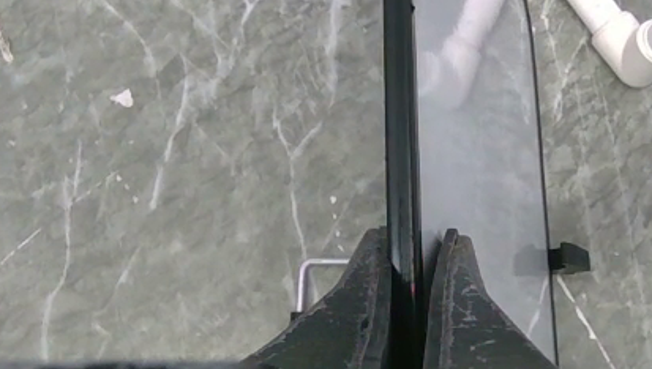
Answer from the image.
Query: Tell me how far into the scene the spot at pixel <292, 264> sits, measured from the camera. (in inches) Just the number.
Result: 16.1
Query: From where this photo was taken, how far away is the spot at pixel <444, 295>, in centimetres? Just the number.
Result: 10.2
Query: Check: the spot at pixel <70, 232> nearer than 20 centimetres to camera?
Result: No.
